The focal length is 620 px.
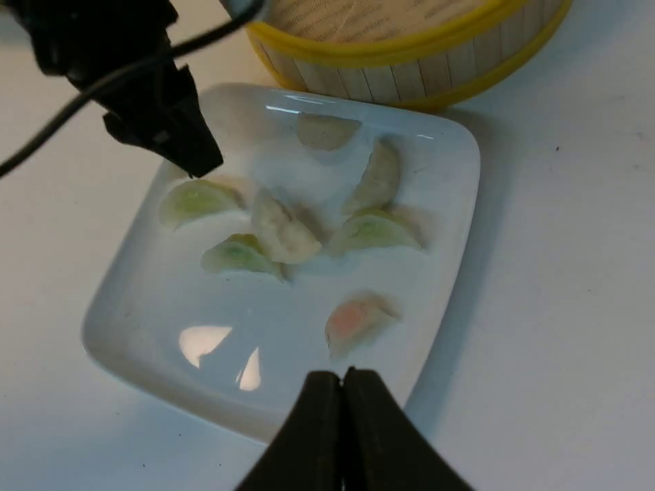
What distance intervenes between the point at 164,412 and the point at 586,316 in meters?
0.277

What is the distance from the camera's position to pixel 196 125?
0.365m

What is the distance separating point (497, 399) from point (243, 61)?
330mm

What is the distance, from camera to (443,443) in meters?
0.355

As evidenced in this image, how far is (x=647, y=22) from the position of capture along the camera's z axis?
0.408 metres

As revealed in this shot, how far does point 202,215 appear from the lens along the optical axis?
455mm

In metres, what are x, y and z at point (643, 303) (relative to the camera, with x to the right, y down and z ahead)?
(0.176, 0.032, 0.348)

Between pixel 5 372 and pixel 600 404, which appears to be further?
pixel 5 372

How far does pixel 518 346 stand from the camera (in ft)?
1.185

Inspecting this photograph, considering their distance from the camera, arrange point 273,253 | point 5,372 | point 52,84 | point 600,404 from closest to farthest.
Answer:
point 600,404 → point 273,253 → point 5,372 → point 52,84

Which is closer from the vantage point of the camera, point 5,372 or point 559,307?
point 559,307

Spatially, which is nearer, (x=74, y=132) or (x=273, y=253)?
(x=273, y=253)

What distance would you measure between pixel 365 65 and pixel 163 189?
17.9 cm

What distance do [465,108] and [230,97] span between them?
17.4cm

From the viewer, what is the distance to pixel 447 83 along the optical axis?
0.409 metres

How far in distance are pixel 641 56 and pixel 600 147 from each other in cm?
6.9

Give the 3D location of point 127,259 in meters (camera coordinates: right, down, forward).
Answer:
(-0.146, 0.010, 0.449)

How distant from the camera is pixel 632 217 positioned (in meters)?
0.367

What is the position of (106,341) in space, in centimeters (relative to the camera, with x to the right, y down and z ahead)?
(-15.7, 6.8, 43.7)

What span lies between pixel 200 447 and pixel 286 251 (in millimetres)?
140

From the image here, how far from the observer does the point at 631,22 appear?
412 millimetres

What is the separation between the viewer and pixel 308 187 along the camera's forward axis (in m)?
0.432

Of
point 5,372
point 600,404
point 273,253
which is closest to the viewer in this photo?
point 600,404
